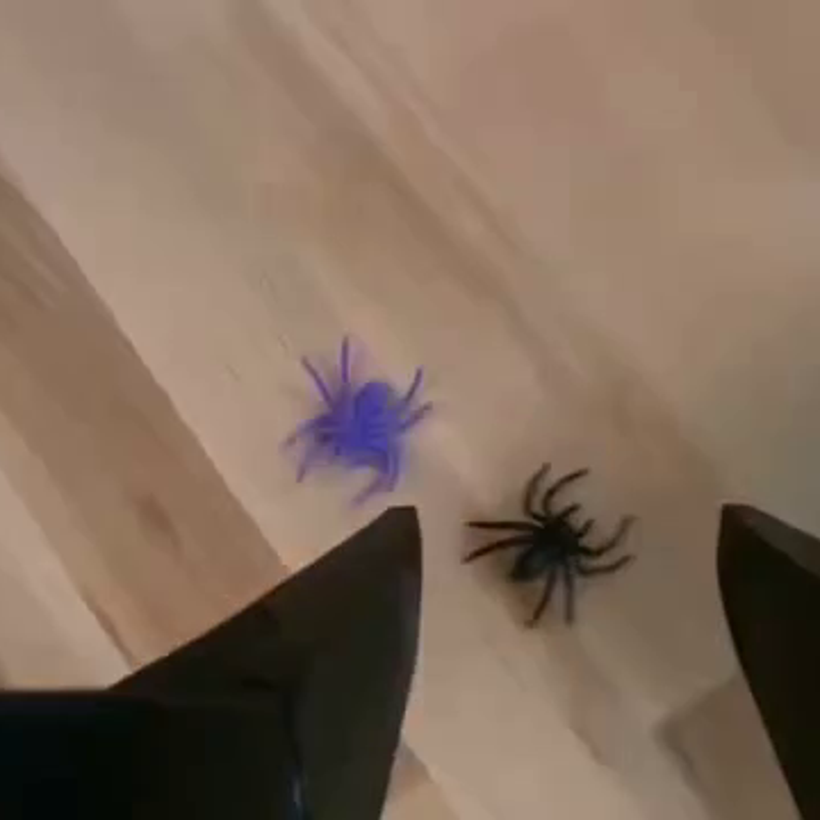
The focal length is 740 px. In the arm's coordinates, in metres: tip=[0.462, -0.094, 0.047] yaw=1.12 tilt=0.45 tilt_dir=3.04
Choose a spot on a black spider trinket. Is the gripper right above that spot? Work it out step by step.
Black spider trinket: pixel (550, 543)
Spot straight below the gripper: (597, 513)
Offset right in the image ≈ -0.009 m
Offset up in the image ≈ -0.007 m
Image right, in the arm's axes = (cos(yaw), sin(yaw)) = (cos(1.12), sin(1.12)) = (0.436, 0.900)
Image up, in the arm's axes = (-sin(yaw), cos(yaw)) = (-0.900, 0.436)
Move = offset right × image right + offset up × image up = -0.009 × (0.436, 0.900) + (-0.007) × (-0.900, 0.436) = (0.002, -0.011) m
New position = tip + move = (0.462, -0.094) + (0.002, -0.011) = (0.464, -0.105) m
Distance to move = √(0.002² + (-0.011)²) = 0.011 m
Lined up (within 0.02 m)? 0.011 < 0.02, so yes
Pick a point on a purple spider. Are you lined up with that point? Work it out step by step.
Purple spider: pixel (358, 422)
Spot straight below the gripper: (597, 513)
Offset right in the image ≈ -0.050 m
Offset up in the image ≈ 0.018 m
Image right, in the arm's axes = (cos(yaw), sin(yaw)) = (cos(1.12), sin(1.12)) = (0.436, 0.900)
Image up, in the arm's axes = (-sin(yaw), cos(yaw)) = (-0.900, 0.436)
Move = offset right × image right + offset up × image up = -0.050 × (0.436, 0.900) + 0.018 × (-0.900, 0.436) = (-0.038, -0.037) m
New position = tip + move = (0.462, -0.094) + (-0.038, -0.037) = (0.424, -0.131) m
Distance to move = √((-0.038)² + (-0.037)²) = 0.053 m
Lined up (within 0.02 m)? 0.053 ≥ 0.02, so no
